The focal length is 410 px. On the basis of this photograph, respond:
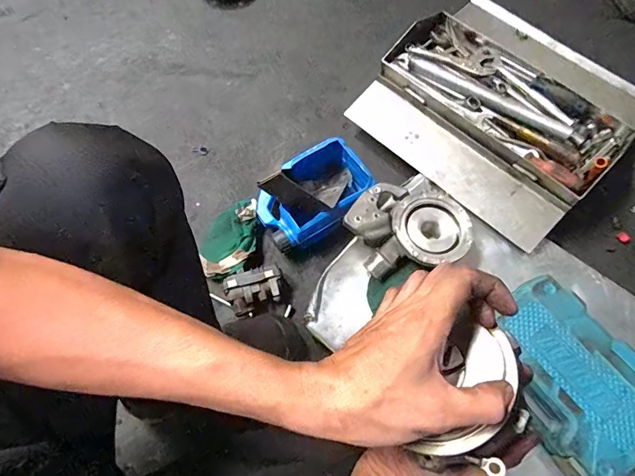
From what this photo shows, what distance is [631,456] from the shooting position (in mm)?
577

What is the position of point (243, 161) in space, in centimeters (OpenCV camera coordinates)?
(-16.0, -16.5, 88.8)

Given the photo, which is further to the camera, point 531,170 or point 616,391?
point 531,170

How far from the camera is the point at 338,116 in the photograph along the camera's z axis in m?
0.939

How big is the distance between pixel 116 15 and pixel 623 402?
1321 millimetres

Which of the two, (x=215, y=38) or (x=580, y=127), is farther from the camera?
(x=215, y=38)

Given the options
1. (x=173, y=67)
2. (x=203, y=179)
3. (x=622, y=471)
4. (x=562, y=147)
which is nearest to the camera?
(x=622, y=471)

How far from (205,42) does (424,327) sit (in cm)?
99.2

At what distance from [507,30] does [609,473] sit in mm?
875

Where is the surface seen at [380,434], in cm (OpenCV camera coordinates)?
(3.7, 11.6, 24.4)

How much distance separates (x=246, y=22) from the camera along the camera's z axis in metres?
1.048

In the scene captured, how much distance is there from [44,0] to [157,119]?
0.521 m

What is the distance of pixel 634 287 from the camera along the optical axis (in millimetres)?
763

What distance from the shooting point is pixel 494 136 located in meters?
0.770

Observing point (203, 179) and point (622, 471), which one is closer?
point (622, 471)

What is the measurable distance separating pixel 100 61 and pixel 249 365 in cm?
102.4

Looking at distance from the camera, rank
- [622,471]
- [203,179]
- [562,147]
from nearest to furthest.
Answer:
[622,471]
[562,147]
[203,179]

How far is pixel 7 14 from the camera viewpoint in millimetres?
1040

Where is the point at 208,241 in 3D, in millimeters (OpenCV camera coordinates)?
(-200, 6, 760)

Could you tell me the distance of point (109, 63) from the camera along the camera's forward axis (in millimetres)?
997

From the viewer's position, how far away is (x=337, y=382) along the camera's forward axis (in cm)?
25.1

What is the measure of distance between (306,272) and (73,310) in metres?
0.555

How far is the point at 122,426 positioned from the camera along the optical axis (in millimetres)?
676
